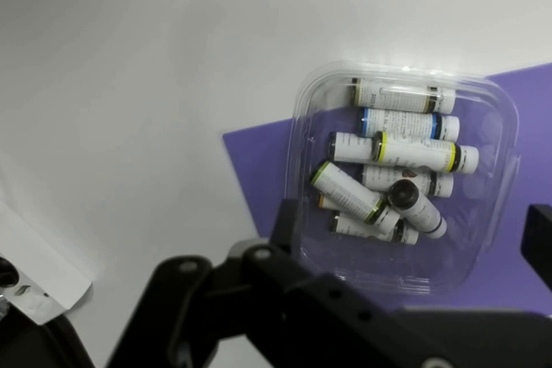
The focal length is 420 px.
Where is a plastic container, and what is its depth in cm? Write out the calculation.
Position in the image: (426, 268)
Opposite edges: (287, 168), (509, 191)
Apparent size = sqrt((509 - 287)^2 + (191 - 168)^2) = 223 px
Physical size: about 19.7 cm
Distance = focal length * physical size / apparent size = 420 * 19.7 / 223 = 37.1 cm
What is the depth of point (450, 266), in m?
0.409
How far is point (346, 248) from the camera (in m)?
0.406
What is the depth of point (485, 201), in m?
0.374
